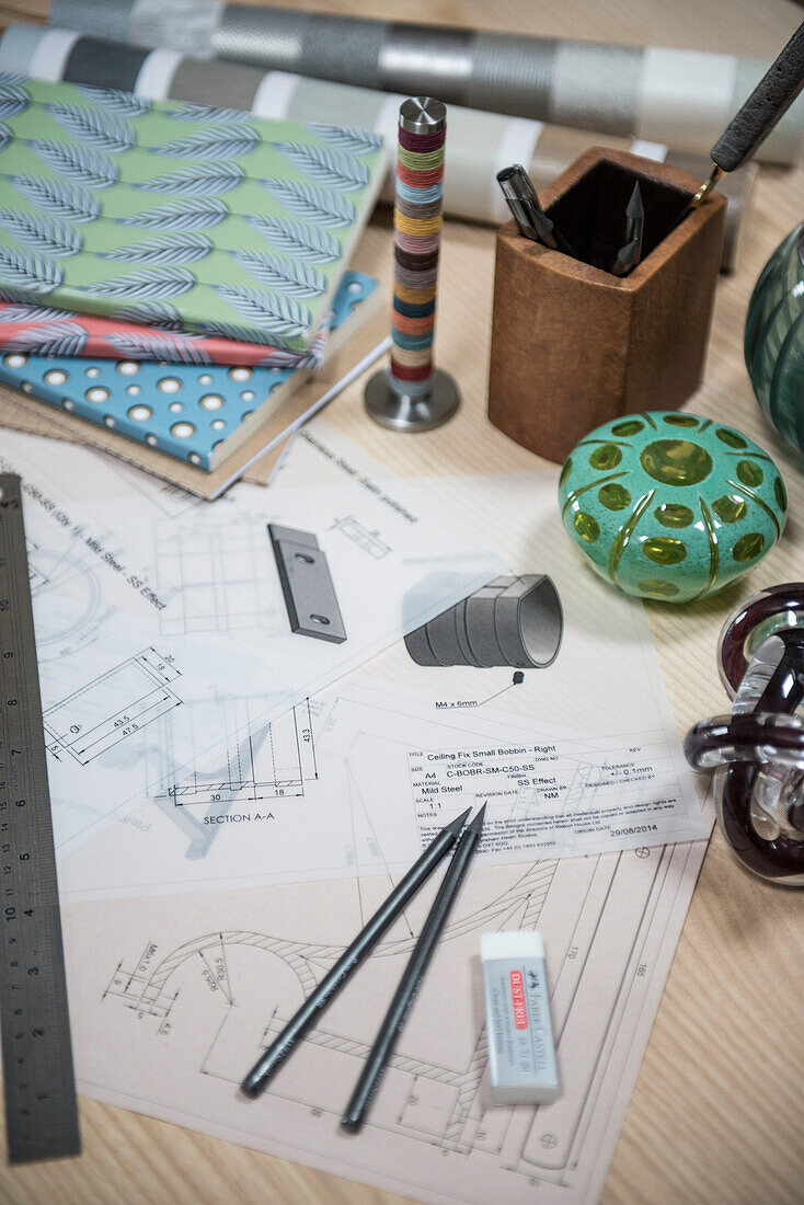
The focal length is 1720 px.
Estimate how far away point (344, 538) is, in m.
0.670
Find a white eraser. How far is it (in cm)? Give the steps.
Pixel: (518, 1020)
Edges: (510, 932), (527, 1104)
Apparent span = √((527 - 510)² + (1104 - 932)²) = 173 px
Actual span ≈ 5.4 cm
Depth = focal length × actual span / apparent span = 1720 × 5.4 / 173 = 53.7 cm
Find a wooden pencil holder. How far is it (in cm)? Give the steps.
Pixel: (597, 311)
Edges: (529, 448), (672, 169)
Apparent span = √((672 - 529)² + (448 - 169)²) = 314 px
Actual span ≈ 12.0 cm
Depth = focal length × actual span / apparent span = 1720 × 12.0 / 314 = 65.7 cm
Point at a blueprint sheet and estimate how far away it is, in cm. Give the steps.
Pixel: (426, 743)
Edges: (59, 878), (652, 655)
Apparent span = √((652 - 59)² + (878 - 655)²) = 634 px
Actual span ≈ 22.2 cm
Depth = focal length × actual span / apparent span = 1720 × 22.2 / 634 = 60.2 cm
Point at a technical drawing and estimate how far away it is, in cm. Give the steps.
Pixel: (438, 1057)
Edges: (105, 995), (645, 985)
Apparent span = √((645 - 105)² + (995 - 985)²) = 540 px
Actual span ≈ 17.3 cm
Depth = focal length × actual span / apparent span = 1720 × 17.3 / 540 = 55.1 cm
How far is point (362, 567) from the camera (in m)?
0.659
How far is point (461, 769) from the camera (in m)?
0.602
